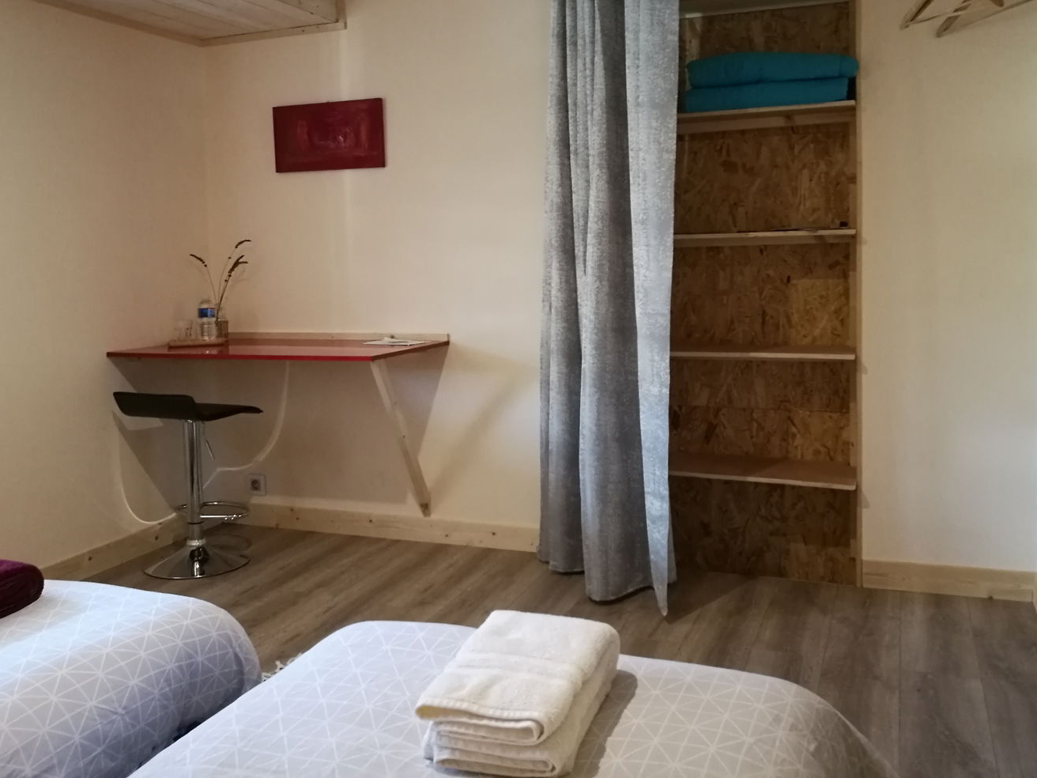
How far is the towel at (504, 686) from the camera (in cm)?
141.2
